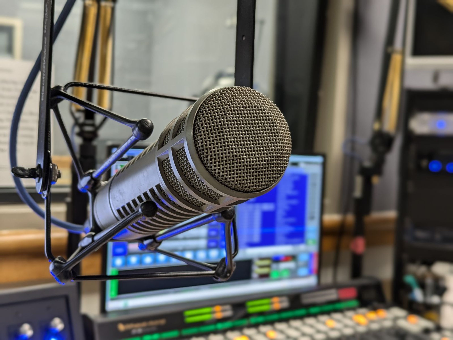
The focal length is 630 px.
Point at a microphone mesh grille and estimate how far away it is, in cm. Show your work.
Position in the image: (242, 139)
Edge pixels: (215, 91), (268, 187)
Size in pixels = √((268 − 215)² + (187 − 91)²) = 110 px
Real size ≈ 5.2 cm
Depth = focal length × real size ÷ size in pixels = 630 × 5.2 ÷ 110 = 29.8 cm
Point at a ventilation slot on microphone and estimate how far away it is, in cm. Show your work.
Position in the image: (194, 176)
Edge pixels: (176, 151), (213, 199)
Size in pixels = √((213 − 176)² + (199 − 151)²) = 61 px
Real size ≈ 2.9 cm
Depth = focal length × real size ÷ size in pixels = 630 × 2.9 ÷ 61 = 30.0 cm
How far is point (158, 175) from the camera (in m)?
0.314
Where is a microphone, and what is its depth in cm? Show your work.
Position in the image: (200, 162)
Edge pixels: (97, 222), (283, 116)
Size in pixels = √((283 − 97)² + (222 − 116)²) = 214 px
Real size ≈ 10.3 cm
Depth = focal length × real size ÷ size in pixels = 630 × 10.3 ÷ 214 = 30.3 cm
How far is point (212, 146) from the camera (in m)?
0.292
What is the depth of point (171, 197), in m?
0.313
